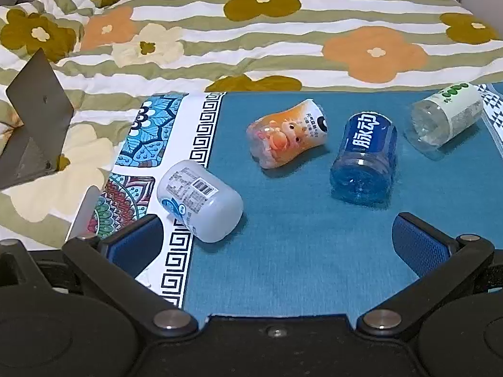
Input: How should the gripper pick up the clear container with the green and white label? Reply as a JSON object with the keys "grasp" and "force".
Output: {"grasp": "close the fingers across its sides, around the rounded body", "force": "gentle, because thin clear plastic can crumple"}
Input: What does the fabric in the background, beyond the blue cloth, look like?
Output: It is striped in green and white and printed with large flowers in orange, cream and brownish yellow.
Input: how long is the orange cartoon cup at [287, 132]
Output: Somewhere around 0.093 meters.
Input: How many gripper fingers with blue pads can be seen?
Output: Two gripper fingers with blue pads can be seen.
